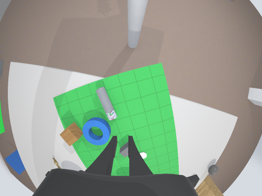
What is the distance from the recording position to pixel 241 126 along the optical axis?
3.690 ft

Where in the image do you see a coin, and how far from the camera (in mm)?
[143,155], 229 mm

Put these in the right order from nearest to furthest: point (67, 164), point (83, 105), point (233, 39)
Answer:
1. point (83, 105)
2. point (67, 164)
3. point (233, 39)

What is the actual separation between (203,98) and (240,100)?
0.976m

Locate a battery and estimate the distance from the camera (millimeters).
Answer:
[106, 103], 192 millimeters

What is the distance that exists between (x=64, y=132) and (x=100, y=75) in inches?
33.63

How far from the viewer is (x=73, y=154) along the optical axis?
0.232 meters

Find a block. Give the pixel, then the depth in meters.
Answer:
[124, 150], 0.205 meters

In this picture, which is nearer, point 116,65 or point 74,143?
point 74,143

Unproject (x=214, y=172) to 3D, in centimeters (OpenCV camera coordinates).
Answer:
(29.5, 26.6, 21.6)

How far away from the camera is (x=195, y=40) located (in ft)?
3.023

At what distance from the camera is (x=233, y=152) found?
121.7 cm

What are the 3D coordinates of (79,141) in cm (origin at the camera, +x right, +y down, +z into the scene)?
(-13.0, 10.8, 22.4)

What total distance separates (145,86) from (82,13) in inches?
51.32

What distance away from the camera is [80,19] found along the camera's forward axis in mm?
864

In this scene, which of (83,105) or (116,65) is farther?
(116,65)

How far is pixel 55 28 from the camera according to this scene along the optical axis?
860mm

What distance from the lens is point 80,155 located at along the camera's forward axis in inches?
9.07

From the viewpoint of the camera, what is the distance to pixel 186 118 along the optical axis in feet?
0.724

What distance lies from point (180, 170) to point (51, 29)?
1718mm

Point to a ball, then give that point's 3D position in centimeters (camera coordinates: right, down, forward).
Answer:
(213,170), at (29.1, 25.5, 22.5)
